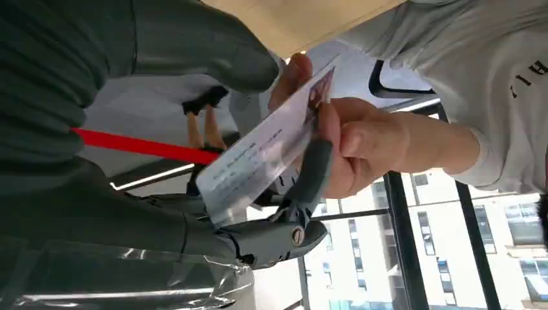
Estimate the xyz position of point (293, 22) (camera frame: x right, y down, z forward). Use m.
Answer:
(0.033, -0.240, 0.495)

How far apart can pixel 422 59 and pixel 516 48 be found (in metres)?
0.200

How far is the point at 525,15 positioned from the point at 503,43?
6.1 centimetres

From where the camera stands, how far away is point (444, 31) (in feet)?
2.318

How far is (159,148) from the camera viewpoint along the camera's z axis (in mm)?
912

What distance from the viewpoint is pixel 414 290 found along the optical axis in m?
2.669

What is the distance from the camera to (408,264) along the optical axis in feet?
8.994

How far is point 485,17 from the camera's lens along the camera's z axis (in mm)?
644

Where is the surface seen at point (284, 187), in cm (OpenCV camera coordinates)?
(4.2, 13.1, 120.2)

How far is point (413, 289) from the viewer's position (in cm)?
267.5

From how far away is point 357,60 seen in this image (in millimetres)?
2041

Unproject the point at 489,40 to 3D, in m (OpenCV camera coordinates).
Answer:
(0.509, -0.277, 0.654)

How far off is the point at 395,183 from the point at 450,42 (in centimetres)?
248.2

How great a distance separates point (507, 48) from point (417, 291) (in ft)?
8.823

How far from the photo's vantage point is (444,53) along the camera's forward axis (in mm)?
727

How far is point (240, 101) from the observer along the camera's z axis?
53.00 inches
